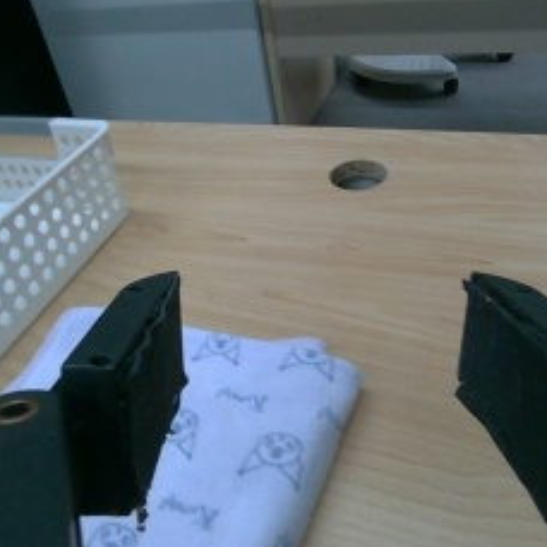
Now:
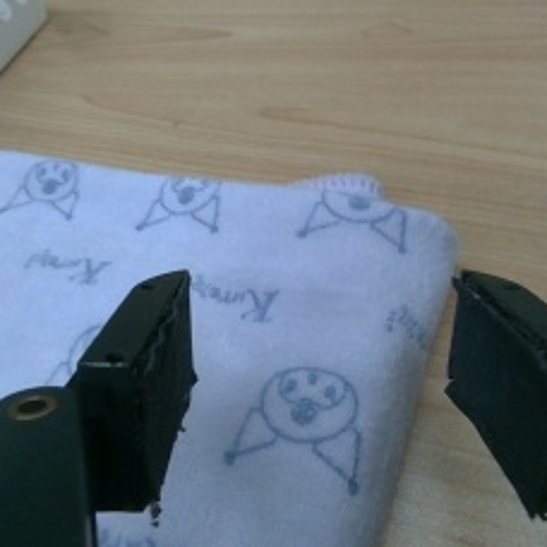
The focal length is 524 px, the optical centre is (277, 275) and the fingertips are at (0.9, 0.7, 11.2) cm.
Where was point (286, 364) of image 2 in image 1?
[269, 431]
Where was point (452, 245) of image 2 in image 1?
[357, 379]
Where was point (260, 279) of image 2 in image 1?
[258, 390]
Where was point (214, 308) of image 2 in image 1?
[235, 403]
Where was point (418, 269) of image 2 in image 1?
[338, 390]
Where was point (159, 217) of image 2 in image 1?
[205, 354]
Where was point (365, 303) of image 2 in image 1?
[310, 404]
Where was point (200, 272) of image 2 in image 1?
[227, 385]
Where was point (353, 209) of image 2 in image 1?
[308, 357]
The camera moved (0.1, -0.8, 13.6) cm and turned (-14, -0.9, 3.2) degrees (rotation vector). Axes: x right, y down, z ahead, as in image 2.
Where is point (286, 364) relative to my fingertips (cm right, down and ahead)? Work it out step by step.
In image 1: (269, 431)
Lens distortion: small
Without the rotation = (269, 431) rotated by (14, 0.9, -3.2) degrees = (282, 299)
Parallax in y = 299 − 364 = -65 px
Pixels from centre = 299 − 275 = 24 px
Depth = (focal length × move down − pixels from centre × move ahead) ÷ parallax = (524 × (-0.8) − 24 × 13.6) ÷ (-65) = (-419.2 − 326.4) ÷ (-65) = -745.6 ÷ (-65) = 11.5 cm
Right of the camera = (x − centre x) × depth ÷ focal length = (286 − 277) × 11.5 ÷ 524 = 0.2 cm
Down from the camera = (y − centre y) × depth ÷ focal length = (364 − 275) × 11.5 ÷ 524 = 2.0 cm
Offset = (right, down, depth) − fingertips = (0.2, 2.0, 11.5) − (0.9, 0.7, 11.2) = (-0.7, 1.3, 0.3) cm
Between the fingers? maybe
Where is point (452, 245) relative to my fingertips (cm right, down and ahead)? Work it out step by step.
In image 1: (357, 379)
Lens distortion: small
Without the rotation = (357, 379) rotated by (14, 0.9, -3.2) degrees = (366, 245)
Parallax in x = 366 − 452 = -86 px
Pixels from centre = 366 − 277 = 89 px
Depth = (focal length × move right − pixels from centre × move ahead) ÷ parallax = (524 × 0.1 − 89 × 13.6) ÷ (-86) = (52.4 − 1210.4) ÷ (-86) = -1158 ÷ (-86) = 13.5 cm
Right of the camera = (x − centre x) × depth ÷ focal length = (452 − 277) × 13.5 ÷ 524 = 4.5 cm
Down from the camera = (y − centre y) × depth ÷ focal length = (245 − 275) × 13.5 ÷ 524 = -0.8 cm
Offset = (right, down, depth) − fingertips = (4.5, -0.8, 13.5) − (0.9, 0.7, 11.2) = (3.6, -1.5, 2.3) cm
Between the fingers? no
